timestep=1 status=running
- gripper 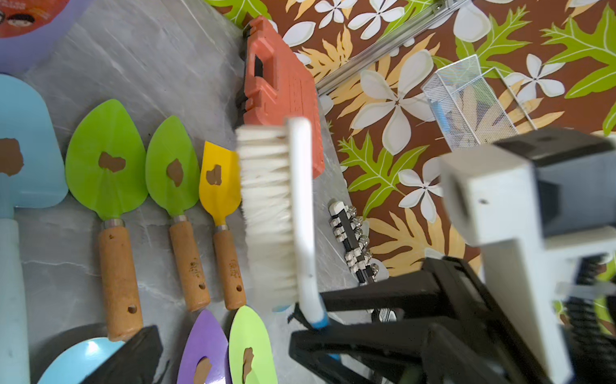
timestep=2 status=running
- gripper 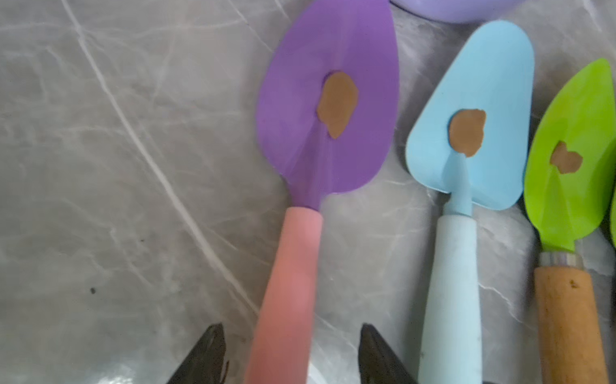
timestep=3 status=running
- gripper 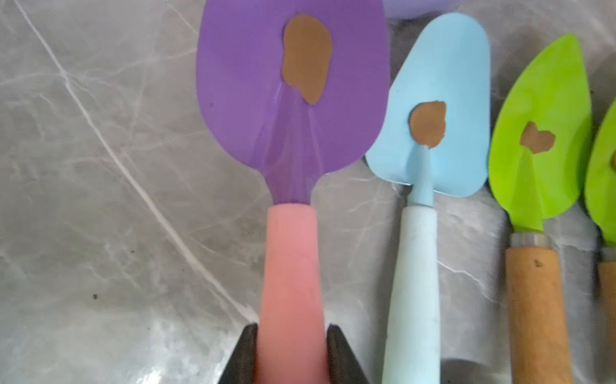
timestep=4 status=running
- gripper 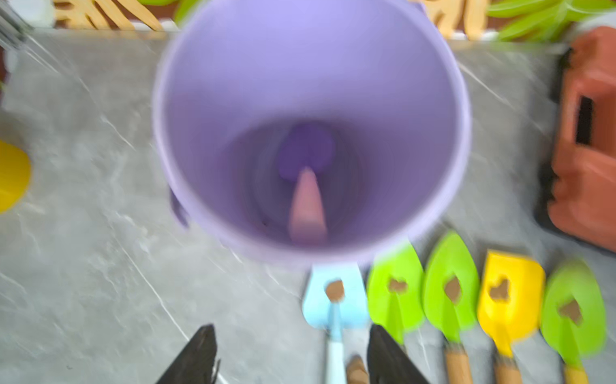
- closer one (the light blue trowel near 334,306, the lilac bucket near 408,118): the lilac bucket
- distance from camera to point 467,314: 32.4 cm
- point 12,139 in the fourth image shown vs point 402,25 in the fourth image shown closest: point 402,25 in the fourth image shown
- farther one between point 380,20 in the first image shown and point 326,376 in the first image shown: point 380,20 in the first image shown
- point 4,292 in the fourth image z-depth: 28.9 cm
